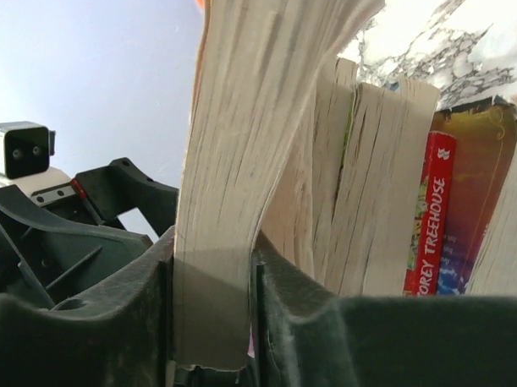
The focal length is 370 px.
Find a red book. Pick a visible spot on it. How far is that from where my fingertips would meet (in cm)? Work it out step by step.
Where the fingertips would meet: pixel (214, 232), depth ≈ 14.9 cm
Red book: pixel (426, 245), depth ≈ 21.1 cm
Forward = object depth − fingertip depth = 21.1 − 14.9 = 6.2 cm
Right of the fingertips ≈ 12.0 cm
Down from the fingertips ≈ 1.6 cm
Straight-line distance = √(forward² + right² + down²) = √(6.2² + 12.0² + 1.6²) = 13.6 cm
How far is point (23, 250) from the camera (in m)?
0.24
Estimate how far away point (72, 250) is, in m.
0.24
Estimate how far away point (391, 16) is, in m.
0.41
